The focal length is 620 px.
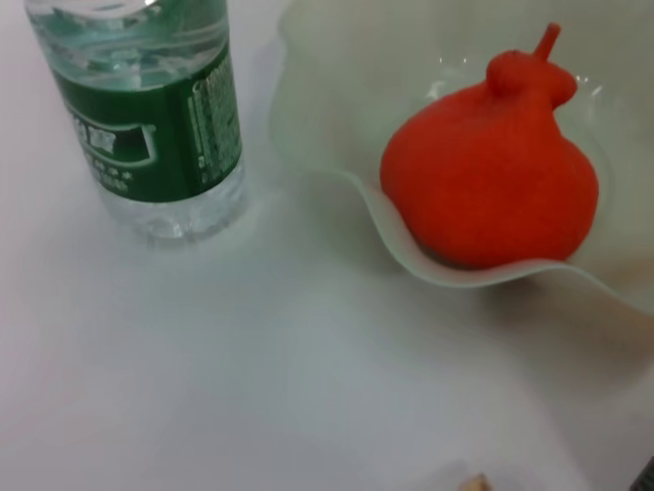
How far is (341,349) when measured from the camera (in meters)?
0.231

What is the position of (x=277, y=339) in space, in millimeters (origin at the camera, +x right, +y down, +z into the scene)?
(-21, 35, 232)

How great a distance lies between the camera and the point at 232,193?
254mm

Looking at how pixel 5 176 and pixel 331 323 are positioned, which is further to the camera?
pixel 5 176

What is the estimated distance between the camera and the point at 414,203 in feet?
0.744

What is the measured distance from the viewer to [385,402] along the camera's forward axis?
0.720 feet

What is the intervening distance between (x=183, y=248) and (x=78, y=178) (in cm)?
6.3

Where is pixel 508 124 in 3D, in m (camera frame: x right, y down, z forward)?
(0.060, -0.042, 0.212)

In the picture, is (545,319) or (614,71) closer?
(545,319)

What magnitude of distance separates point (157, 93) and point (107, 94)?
0.048 ft

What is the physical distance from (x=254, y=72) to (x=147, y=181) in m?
0.124

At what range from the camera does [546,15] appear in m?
0.312

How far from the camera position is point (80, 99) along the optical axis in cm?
19.6

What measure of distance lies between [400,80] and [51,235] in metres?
0.173

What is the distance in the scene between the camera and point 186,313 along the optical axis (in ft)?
0.778

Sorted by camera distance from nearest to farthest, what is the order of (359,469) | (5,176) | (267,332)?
(359,469)
(267,332)
(5,176)

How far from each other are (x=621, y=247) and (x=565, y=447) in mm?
93

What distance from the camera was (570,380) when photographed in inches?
8.96

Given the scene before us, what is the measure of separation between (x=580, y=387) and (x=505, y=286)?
4.7 cm

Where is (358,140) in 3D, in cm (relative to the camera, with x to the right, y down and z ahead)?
(1.1, -4.7, 27.2)

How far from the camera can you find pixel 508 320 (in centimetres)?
24.1

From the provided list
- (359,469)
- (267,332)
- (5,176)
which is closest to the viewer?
(359,469)
